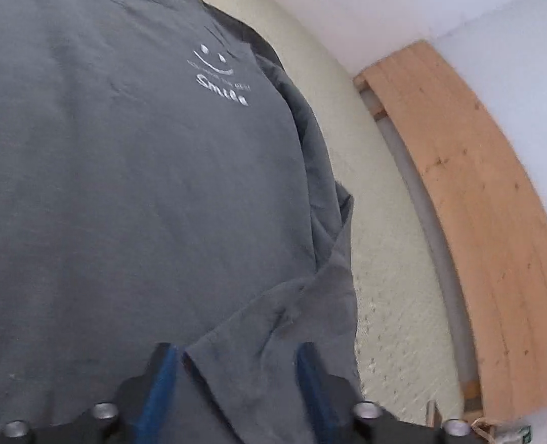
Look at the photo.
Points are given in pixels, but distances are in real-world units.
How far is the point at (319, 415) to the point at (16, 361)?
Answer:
approx. 108 millimeters
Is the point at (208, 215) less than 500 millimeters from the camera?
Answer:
yep
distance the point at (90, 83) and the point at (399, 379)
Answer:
approx. 446 millimeters
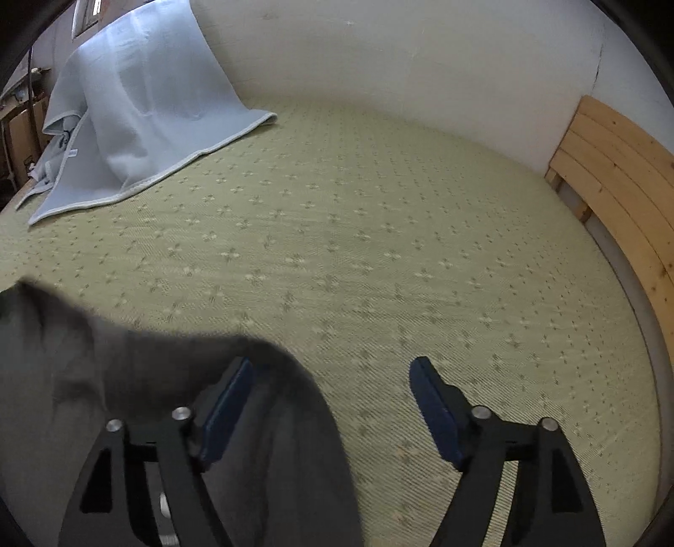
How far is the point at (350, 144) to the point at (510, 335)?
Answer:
approx. 384 millimeters
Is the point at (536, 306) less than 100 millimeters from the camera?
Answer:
nope
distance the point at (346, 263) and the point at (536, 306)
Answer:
approx. 229 millimeters
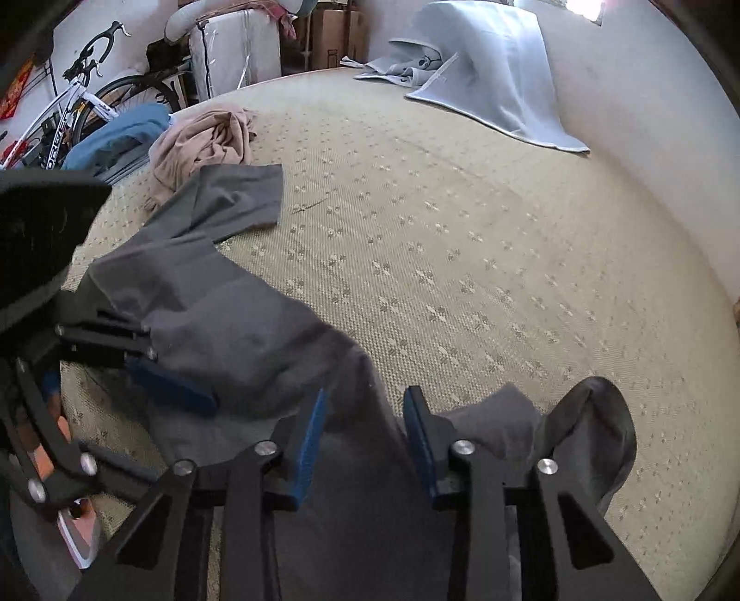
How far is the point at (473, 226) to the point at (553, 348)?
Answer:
approx. 163 millimeters
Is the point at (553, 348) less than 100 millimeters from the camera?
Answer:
nope
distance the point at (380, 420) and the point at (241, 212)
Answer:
approx. 264 millimeters
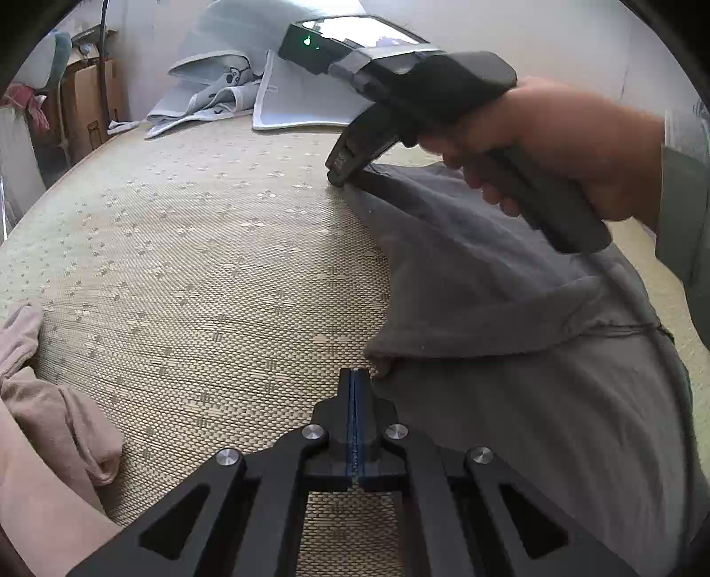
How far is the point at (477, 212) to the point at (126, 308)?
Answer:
approx. 310 millimeters
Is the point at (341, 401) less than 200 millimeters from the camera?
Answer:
yep
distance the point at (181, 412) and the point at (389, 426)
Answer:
approx. 105 millimeters
